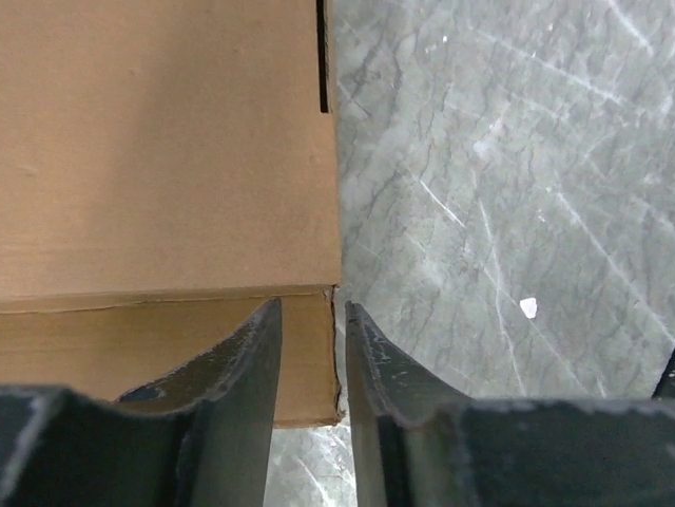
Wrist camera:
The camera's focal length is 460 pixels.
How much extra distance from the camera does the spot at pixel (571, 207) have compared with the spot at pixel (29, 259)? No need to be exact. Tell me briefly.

Just about 8 cm.

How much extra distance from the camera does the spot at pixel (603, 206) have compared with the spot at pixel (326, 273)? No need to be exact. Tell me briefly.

Just about 7 cm.

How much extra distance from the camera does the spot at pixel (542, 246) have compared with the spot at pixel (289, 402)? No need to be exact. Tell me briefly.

Just about 4 cm.

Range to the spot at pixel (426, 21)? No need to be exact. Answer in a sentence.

Its depth is about 23 cm.

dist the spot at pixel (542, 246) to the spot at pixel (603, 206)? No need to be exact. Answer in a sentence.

The distance is about 4 cm.

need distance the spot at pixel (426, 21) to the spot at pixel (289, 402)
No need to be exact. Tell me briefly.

Best guess: 20 cm.

